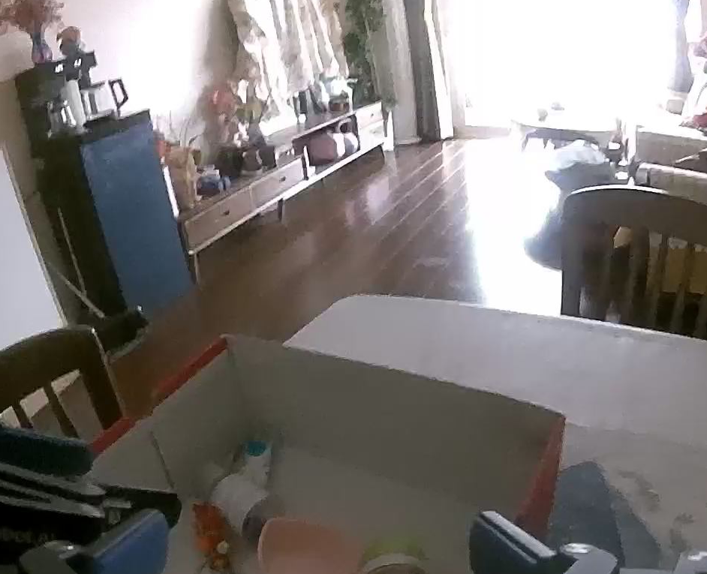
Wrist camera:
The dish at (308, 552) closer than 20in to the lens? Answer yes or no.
Yes

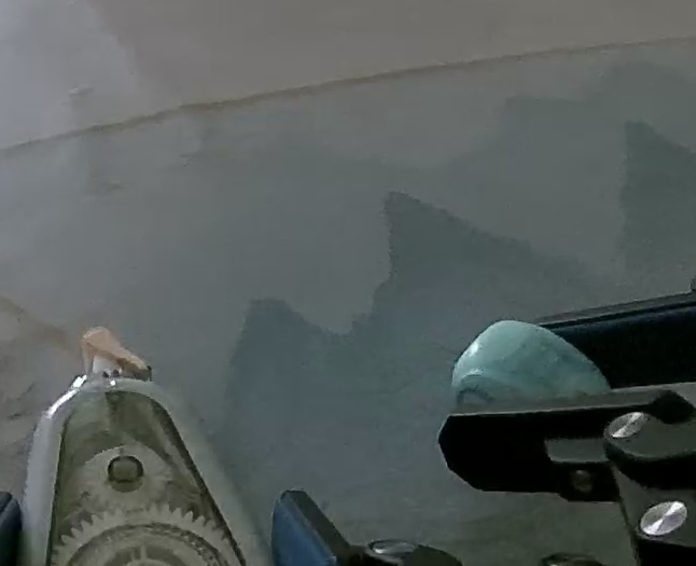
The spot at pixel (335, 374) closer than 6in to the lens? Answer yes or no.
No

